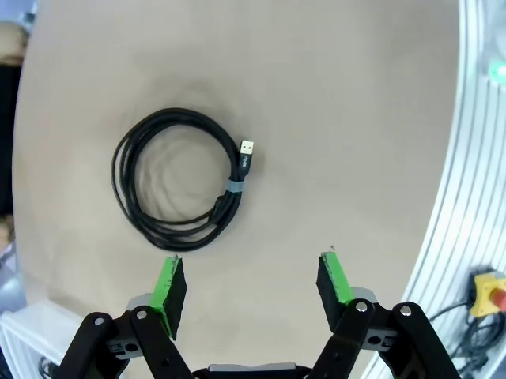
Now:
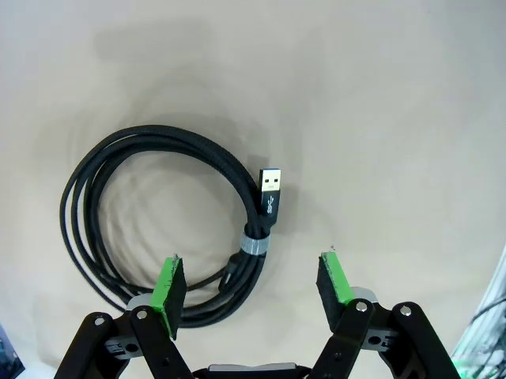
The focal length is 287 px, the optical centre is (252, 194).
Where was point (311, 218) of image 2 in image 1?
[271, 177]
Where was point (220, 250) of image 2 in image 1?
[213, 194]
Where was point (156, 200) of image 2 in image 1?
[176, 158]
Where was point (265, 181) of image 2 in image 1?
[243, 147]
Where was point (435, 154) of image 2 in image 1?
[357, 143]
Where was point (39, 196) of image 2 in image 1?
[93, 151]
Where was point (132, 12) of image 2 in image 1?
[177, 42]
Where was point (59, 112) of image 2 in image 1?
[120, 97]
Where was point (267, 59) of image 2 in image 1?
[253, 80]
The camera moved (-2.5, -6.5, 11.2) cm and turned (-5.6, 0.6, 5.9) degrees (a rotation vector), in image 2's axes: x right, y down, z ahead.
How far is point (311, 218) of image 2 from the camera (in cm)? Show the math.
Match in image 1: (271, 177)
Lens distortion: small
Without the rotation = (271, 177) rotated by (5.6, -0.6, -5.9) degrees = (265, 147)
Shift in y = 147 − 218 = -71 px
Pixels from centre = 147 − 194 = -47 px
Depth = (focal length × move down − pixels from centre × move ahead) / shift = (287 × (-6.5) − (-47) × 11.2) / (-71) = (-1865.5 − (-526.4)) / (-71) = -1339.1 / (-71) = 18.9 cm
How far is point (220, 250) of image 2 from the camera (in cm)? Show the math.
Match in image 1: (213, 194)
Lens distortion: small
Without the rotation = (213, 194) rotated by (5.6, -0.6, -5.9) degrees = (209, 170)
Shift in y = 170 − 250 = -80 px
Pixels from centre = 170 − 194 = -24 px
Depth = (focal length × move down − pixels from centre × move ahead) / shift = (287 × (-6.5) − (-24) × 11.2) / (-80) = (-1865.5 − (-268.8)) / (-80) = -1596.7 / (-80) = 20.0 cm
